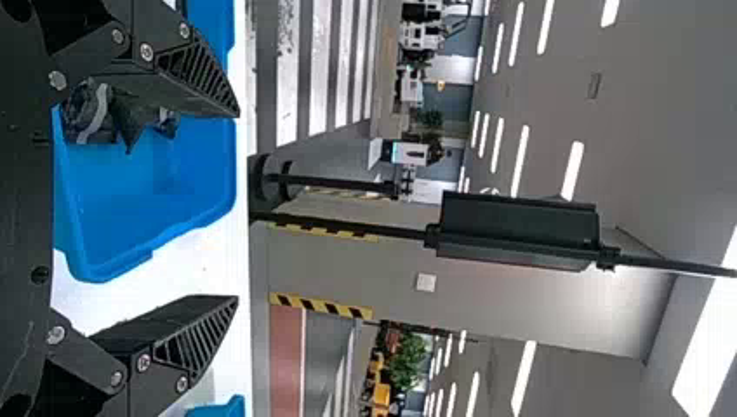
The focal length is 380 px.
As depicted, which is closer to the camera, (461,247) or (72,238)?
(72,238)

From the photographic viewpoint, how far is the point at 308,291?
2.797 m

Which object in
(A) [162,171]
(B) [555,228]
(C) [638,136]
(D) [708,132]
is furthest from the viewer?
(C) [638,136]

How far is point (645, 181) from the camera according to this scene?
9.248ft

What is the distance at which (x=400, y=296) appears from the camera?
106.10 inches

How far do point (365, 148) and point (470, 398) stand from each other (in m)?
5.108

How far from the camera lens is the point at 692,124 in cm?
240.3

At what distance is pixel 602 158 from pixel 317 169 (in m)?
2.751

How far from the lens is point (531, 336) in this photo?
2620 millimetres

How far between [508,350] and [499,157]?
3922mm

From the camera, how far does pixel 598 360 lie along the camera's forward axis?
307.8cm

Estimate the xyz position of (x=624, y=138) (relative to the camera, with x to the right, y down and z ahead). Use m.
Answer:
(2.200, -0.595, 3.206)

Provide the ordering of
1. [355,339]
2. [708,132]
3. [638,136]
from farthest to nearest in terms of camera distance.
1. [355,339]
2. [638,136]
3. [708,132]

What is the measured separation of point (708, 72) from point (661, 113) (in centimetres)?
44.8

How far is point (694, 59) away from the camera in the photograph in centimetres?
247.8

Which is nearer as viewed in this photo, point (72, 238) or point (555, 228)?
point (72, 238)

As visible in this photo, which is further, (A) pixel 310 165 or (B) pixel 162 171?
(A) pixel 310 165

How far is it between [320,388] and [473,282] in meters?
3.513

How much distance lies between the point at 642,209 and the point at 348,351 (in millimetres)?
5649

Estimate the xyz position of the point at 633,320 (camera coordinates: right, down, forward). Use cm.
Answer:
(175.4, 75.4, 247.0)

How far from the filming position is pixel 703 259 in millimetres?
2152

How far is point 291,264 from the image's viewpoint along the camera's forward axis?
276.3 centimetres

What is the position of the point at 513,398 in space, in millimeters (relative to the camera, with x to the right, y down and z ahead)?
(1922, 2553, 4963)
